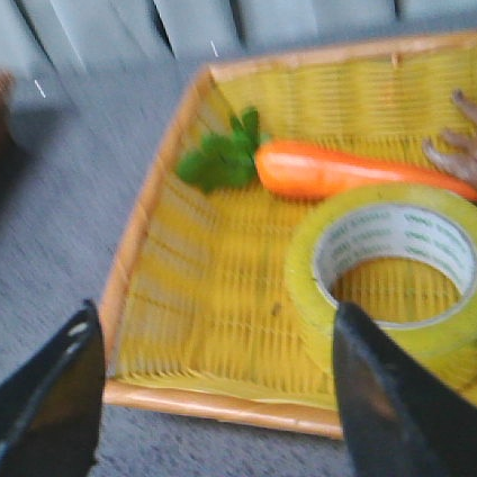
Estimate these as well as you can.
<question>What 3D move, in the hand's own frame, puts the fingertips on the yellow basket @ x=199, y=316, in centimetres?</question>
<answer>0.4 cm left, 11.9 cm down, 19.5 cm forward</answer>
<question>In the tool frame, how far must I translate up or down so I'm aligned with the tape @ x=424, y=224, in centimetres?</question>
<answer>5.5 cm down</answer>
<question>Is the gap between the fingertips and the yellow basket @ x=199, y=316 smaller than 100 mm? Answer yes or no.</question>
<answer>no</answer>
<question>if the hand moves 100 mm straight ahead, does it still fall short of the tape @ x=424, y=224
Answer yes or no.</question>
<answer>yes</answer>
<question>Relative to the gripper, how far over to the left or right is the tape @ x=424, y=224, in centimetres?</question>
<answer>12.4 cm right</answer>
